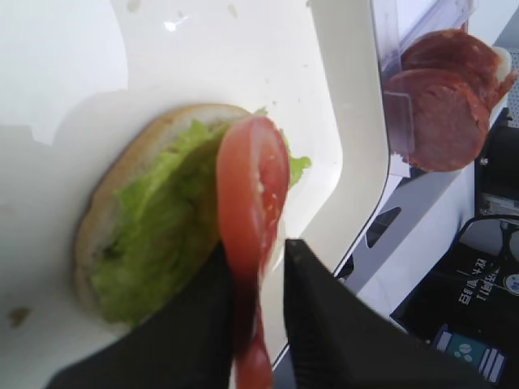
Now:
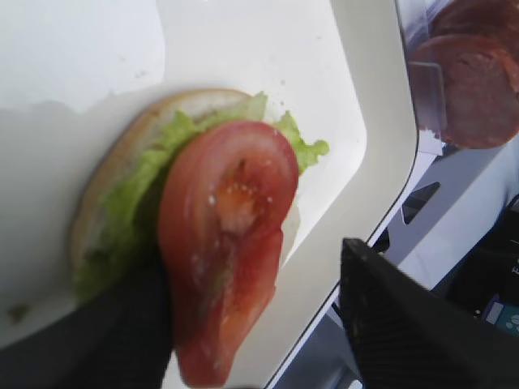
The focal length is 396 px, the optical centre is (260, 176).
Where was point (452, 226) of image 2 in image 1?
[412, 250]
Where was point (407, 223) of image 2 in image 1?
[370, 247]
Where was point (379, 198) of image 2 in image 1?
[355, 216]
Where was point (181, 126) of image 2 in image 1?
[196, 132]
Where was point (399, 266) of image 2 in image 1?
[362, 289]
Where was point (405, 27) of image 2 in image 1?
[381, 57]
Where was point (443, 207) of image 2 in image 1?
[403, 231]
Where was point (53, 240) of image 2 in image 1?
[59, 240]
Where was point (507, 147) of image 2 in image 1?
[460, 176]
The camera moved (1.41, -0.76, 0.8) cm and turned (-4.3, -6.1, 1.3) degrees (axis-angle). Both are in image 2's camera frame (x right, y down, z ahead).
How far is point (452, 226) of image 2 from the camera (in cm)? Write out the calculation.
In image 1: (412, 250)
Lens distortion: small
Without the rotation = (412, 250) rotated by (4.3, 6.1, -1.3) degrees = (462, 218)
Disparity in x = 462 - 452 = 10 px
Pixels from centre = 462 - 260 = 202 px
Depth = (focal length * move right - pixels from centre * move ahead) / disparity = (396 * 1.41 - 202 * 0.8) / 10 = (558.36 - 161.6) / 10 = 396.76 / 10 = 39.7 cm
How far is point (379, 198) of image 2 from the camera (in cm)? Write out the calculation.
In image 1: (355, 216)
Lens distortion: small
Without the rotation = (355, 216) rotated by (4.3, 6.1, -1.3) degrees = (401, 184)
Disparity in x = 401 - 379 = 22 px
Pixels from centre = 401 - 260 = 141 px
Depth = (focal length * move right - pixels from centre * move ahead) / disparity = (396 * 1.41 - 141 * 0.8) / 22 = (558.36 - 112.8) / 22 = 445.56 / 22 = 20.3 cm
